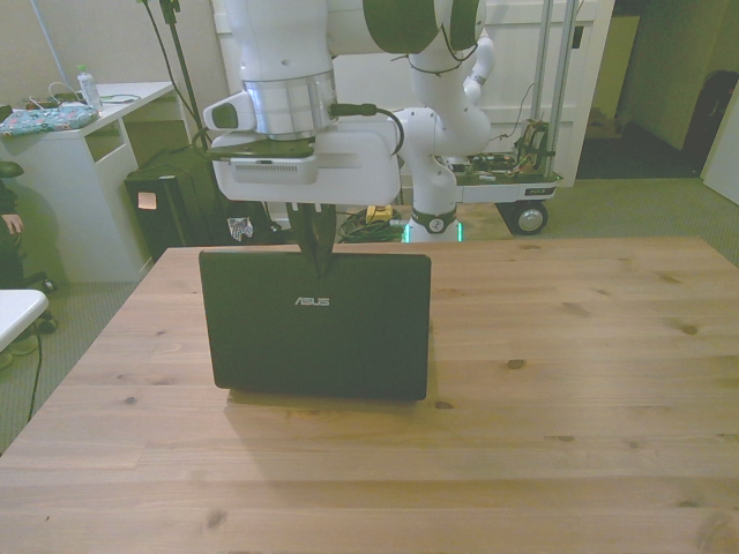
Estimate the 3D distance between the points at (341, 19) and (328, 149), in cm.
11.9
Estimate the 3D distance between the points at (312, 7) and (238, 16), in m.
0.06
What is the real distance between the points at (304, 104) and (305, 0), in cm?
7.9
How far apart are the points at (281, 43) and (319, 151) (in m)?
0.10
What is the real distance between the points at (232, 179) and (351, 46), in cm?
18.3
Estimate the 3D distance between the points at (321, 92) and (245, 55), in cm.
7.1
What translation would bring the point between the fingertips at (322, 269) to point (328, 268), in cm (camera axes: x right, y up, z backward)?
0.8, 0.1, 0.8
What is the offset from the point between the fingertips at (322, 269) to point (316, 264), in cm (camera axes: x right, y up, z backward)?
-0.6, 0.5, 1.2
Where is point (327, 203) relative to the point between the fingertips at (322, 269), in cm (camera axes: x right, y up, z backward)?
1.2, 6.8, 6.4
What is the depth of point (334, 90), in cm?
42.1
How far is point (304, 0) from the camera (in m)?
0.37
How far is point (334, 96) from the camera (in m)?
0.42
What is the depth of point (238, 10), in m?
0.37
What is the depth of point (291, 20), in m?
0.37
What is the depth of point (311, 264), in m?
0.53
